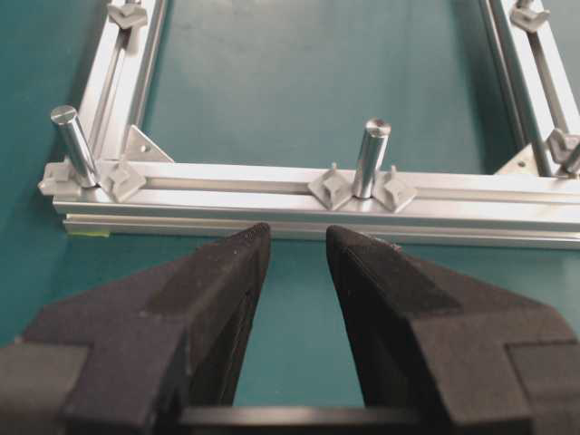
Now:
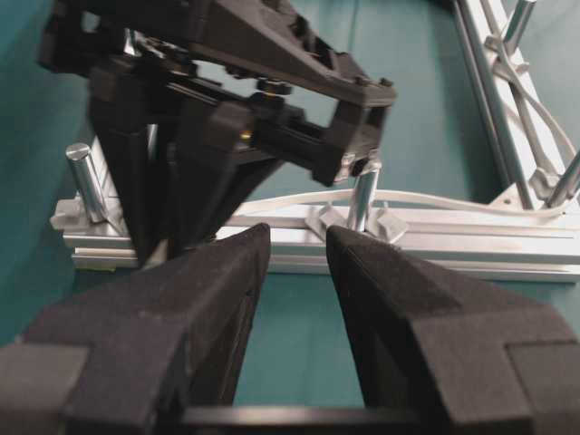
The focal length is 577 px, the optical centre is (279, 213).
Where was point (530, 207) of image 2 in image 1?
[546, 171]
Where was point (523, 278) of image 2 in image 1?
[535, 246]
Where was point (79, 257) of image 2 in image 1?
[71, 223]
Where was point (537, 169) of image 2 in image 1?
[555, 129]
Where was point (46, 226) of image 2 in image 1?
[35, 191]
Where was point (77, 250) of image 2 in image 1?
[69, 216]
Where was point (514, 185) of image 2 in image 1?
[529, 146]
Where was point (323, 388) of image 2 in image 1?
[326, 361]
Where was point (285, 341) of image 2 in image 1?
[286, 311]
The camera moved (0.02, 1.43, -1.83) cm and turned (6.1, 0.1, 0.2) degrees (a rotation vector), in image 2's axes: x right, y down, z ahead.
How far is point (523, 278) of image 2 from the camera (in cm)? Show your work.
Same point in image 1: (535, 246)
Lens distortion: small
With the camera's turn undone = (535, 246) rotated by (-6.1, -0.1, -0.2) degrees = (537, 307)
Parallax in y = 307 − 278 = 29 px
Pixels from centre = 307 − 213 = 94 px
Depth = (focal length × move down − pixels from centre × move ahead) ÷ parallax = (577 × 1.43 − 94 × (-1.83)) ÷ 29 = (825.11 − (-172.02)) ÷ 29 = 997.13 ÷ 29 = 34.4 cm
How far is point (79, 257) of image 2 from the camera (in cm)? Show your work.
Same point in image 1: (71, 223)
Lens distortion: small
With the camera's turn undone = (71, 223) rotated by (-6.1, -0.1, -0.2) degrees = (68, 286)
Parallax in y = 286 − 257 = 29 px
Pixels from centre = 286 − 213 = 73 px
Depth = (focal length × move down − pixels from centre × move ahead) ÷ parallax = (577 × 1.43 − 73 × (-1.83)) ÷ 29 = (825.11 − (-133.59)) ÷ 29 = 958.7 ÷ 29 = 33.1 cm
